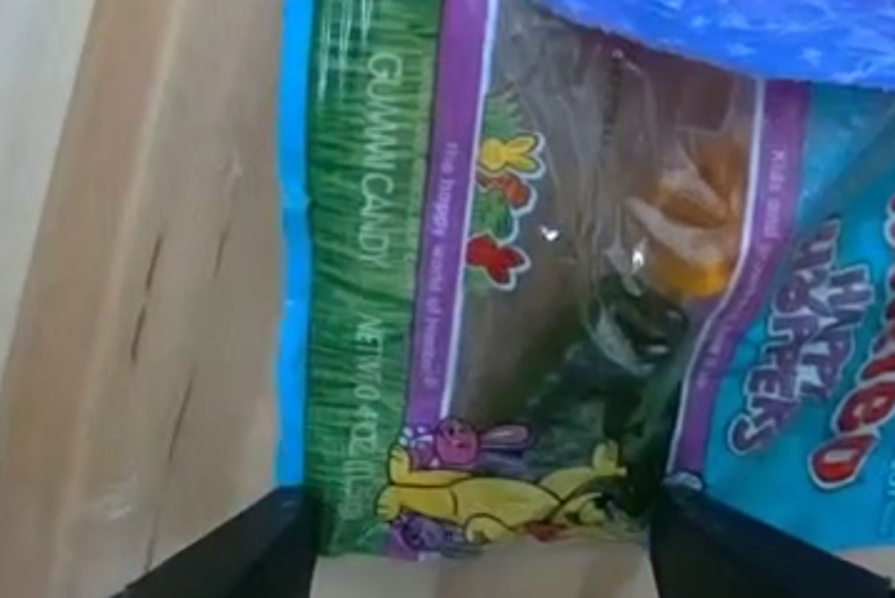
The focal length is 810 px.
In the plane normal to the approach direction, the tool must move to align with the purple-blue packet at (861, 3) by 4 cm to the right and 6 cm up.
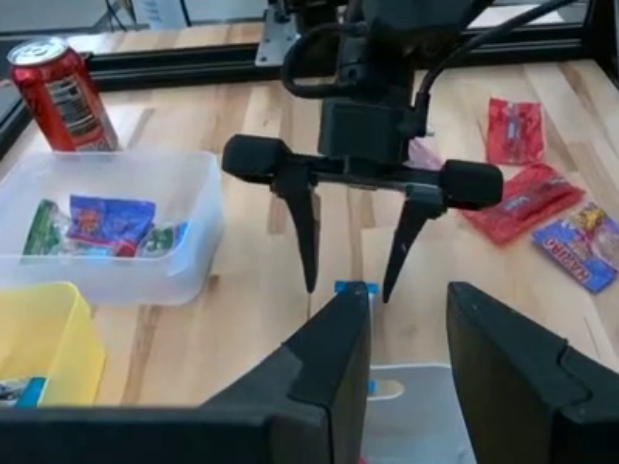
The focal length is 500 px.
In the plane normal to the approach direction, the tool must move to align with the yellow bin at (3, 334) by 28 cm to the left and 15 cm down.
